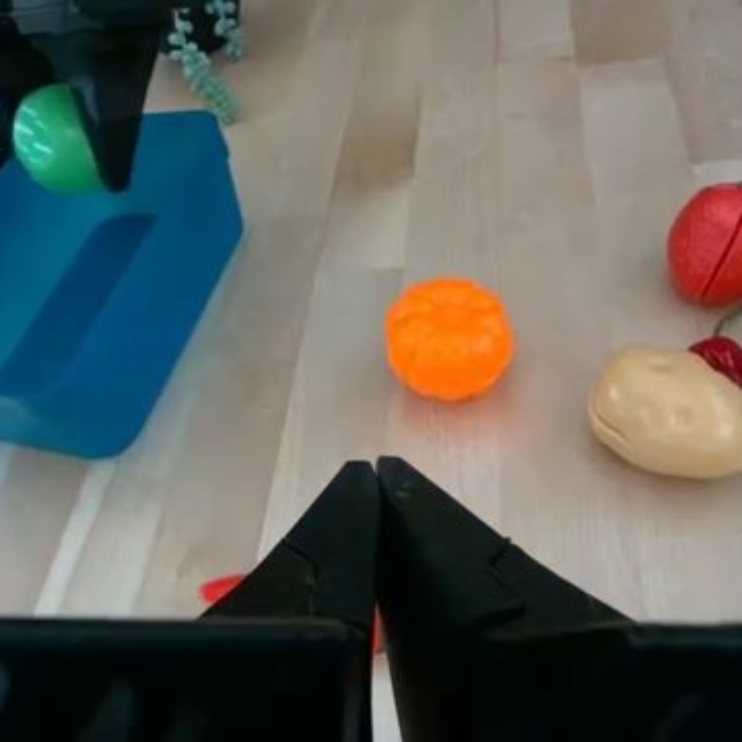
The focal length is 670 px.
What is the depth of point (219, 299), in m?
0.36
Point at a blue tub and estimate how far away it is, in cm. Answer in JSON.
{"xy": [29, 336], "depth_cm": 38.5}
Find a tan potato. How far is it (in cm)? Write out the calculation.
Pixel: (675, 419)
Endpoints: (644, 469), (710, 370)
Apparent span = √((710 − 644)² + (469 − 370)²) = 119 px
True span ≈ 4.0 cm
Depth = focal length × true span ÷ apparent span = 670 × 4.0 ÷ 119 = 22.5 cm
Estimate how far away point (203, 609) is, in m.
0.26
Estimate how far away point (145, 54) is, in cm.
29.3
